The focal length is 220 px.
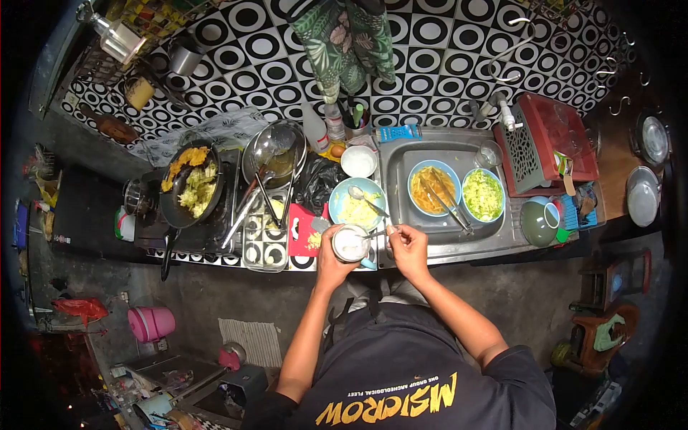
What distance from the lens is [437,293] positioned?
1.315ft

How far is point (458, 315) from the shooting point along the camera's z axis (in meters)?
0.373

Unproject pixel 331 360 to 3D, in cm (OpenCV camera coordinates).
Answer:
(-2.1, 29.7, 35.7)

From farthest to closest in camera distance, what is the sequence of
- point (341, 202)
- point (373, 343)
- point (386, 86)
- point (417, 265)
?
point (341, 202) → point (386, 86) → point (417, 265) → point (373, 343)

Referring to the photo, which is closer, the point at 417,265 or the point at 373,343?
the point at 373,343

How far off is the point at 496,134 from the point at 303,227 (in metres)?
0.865

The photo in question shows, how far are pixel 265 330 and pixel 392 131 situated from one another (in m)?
1.619

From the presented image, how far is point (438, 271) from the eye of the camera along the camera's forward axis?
138.1 cm

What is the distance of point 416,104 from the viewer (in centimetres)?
65.5

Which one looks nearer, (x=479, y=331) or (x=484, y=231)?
(x=479, y=331)

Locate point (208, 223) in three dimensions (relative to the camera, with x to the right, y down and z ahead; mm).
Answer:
(-479, 53, 682)

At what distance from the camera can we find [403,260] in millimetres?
432

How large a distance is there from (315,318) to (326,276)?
108mm

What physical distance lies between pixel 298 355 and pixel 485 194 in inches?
28.41

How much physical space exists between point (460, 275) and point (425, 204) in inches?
42.61

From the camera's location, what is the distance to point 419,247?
1.404 feet

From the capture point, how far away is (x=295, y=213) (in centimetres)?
77.4

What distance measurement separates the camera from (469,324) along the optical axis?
0.356 meters

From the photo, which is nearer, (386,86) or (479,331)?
(479,331)

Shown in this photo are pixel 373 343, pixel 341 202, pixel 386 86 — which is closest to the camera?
pixel 373 343

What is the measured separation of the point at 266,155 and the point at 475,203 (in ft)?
2.470

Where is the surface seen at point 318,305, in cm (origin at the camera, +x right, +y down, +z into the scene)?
(-5.8, 23.0, 48.3)

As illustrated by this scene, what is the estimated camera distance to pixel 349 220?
2.319 feet
